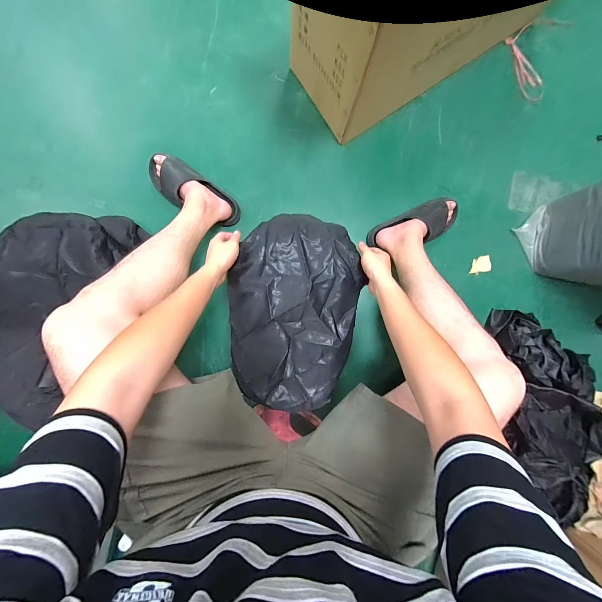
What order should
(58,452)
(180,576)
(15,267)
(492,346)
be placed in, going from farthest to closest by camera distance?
(15,267) → (492,346) → (58,452) → (180,576)

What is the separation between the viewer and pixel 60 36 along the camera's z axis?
806 mm

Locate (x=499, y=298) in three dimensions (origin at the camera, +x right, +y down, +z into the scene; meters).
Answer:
(0.679, -0.008, 0.914)

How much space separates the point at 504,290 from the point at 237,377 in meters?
0.915

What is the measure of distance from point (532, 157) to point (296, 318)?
0.951m

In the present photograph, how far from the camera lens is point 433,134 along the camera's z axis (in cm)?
88.5

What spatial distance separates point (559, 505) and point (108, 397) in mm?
1297

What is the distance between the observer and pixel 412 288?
662mm

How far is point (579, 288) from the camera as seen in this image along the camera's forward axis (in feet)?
2.897

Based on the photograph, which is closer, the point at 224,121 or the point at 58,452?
the point at 58,452

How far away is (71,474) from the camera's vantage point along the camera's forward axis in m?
0.234

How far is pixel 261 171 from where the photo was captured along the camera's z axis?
0.865 meters

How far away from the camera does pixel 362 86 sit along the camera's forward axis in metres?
0.639

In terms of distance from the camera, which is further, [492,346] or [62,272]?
[62,272]

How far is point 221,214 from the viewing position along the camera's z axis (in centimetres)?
77.0

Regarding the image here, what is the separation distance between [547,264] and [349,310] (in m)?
0.709

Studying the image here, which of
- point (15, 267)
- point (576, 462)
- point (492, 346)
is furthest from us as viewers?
point (576, 462)

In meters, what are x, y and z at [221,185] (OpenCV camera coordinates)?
(-0.255, -0.369, 0.853)

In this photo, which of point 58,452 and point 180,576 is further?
point 58,452

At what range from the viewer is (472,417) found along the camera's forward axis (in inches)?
13.26

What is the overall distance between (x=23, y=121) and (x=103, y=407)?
3.282 ft

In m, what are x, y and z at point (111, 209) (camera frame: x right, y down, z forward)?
(-0.592, -0.285, 0.836)

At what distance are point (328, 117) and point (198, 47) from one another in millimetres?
456
